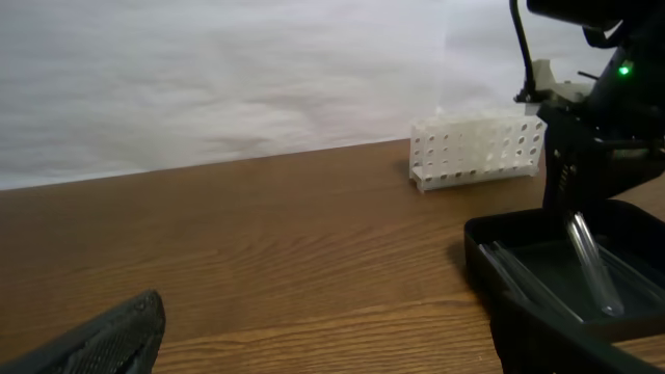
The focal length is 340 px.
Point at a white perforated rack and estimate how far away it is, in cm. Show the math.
Pixel: (479, 147)
Endpoints: (472, 114), (481, 181)
Apparent size = sqrt((481 - 472)**2 + (181 - 114)**2) = 68 px
Physical size ~ 10.0 cm
Distance = focal length * physical size / apparent size = 340 * 10.0 / 68 = 50.0 cm
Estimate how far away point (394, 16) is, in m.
0.543
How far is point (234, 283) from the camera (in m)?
0.350
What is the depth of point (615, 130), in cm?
23.8
